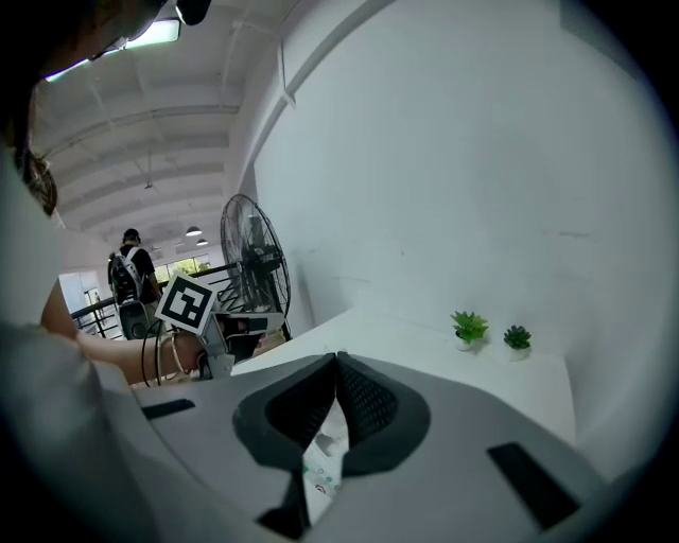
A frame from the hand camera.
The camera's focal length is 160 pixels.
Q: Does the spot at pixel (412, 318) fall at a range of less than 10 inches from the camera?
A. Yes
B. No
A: B
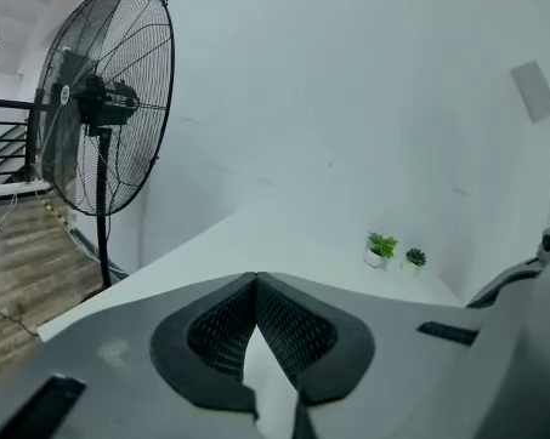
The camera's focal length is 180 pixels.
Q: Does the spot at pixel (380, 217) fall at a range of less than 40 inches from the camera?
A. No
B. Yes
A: B
